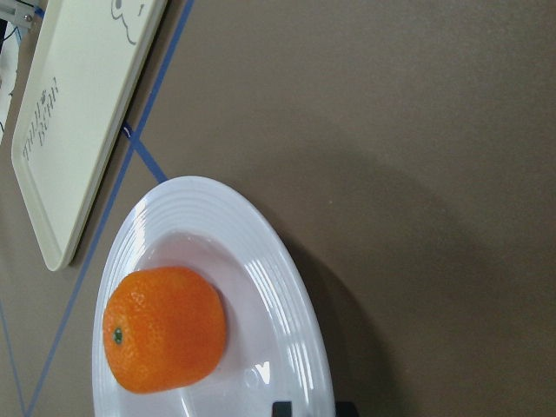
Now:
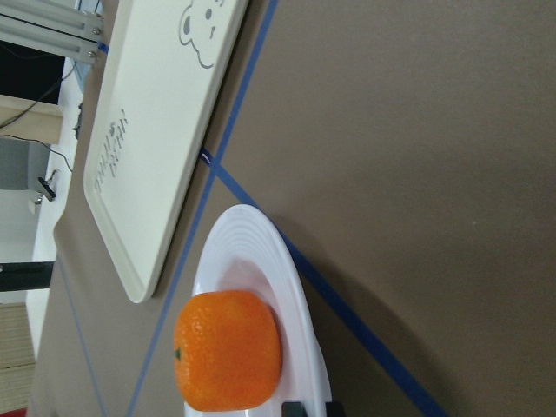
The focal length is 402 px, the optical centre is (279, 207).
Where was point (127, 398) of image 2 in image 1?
[40, 365]
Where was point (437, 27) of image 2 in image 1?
[320, 30]
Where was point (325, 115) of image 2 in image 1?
[229, 100]
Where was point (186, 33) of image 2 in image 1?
[118, 7]
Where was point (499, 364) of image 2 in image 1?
[339, 322]
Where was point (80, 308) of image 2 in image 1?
[1, 277]
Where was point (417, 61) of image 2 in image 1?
[302, 58]
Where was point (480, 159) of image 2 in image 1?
[340, 148]
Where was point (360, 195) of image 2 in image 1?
[250, 175]
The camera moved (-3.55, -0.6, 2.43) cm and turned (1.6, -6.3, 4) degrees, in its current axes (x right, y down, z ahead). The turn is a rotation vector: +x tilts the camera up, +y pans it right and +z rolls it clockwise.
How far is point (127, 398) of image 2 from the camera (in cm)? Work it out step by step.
Match in image 1: (40, 365)
Lens distortion: small
With the camera's turn undone = (40, 365) rotated by (-1.6, 6.3, -4) degrees = (105, 383)
Shift in x = 105 - 127 = -22 px
Pixels from centre = 105 - 279 = -174 px
Depth = (focal length * move right - pixels from centre * move ahead) / shift = (402 * (-3.55) - (-174) * 2.43) / (-22) = (-1427.1 - (-422.82)) / (-22) = -1004.28 / (-22) = 45.6 cm
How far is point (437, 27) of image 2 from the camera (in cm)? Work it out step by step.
Match in image 1: (320, 30)
Lens distortion: small
With the camera's turn undone = (320, 30) rotated by (-1.6, 6.3, -4) degrees = (352, 37)
Shift in x = 352 - 437 = -85 px
Pixels from centre = 352 - 279 = 73 px
Depth = (focal length * move right - pixels from centre * move ahead) / shift = (402 * (-3.55) - 73 * 2.43) / (-85) = (-1427.1 - 177.39) / (-85) = -1604.49 / (-85) = 18.9 cm
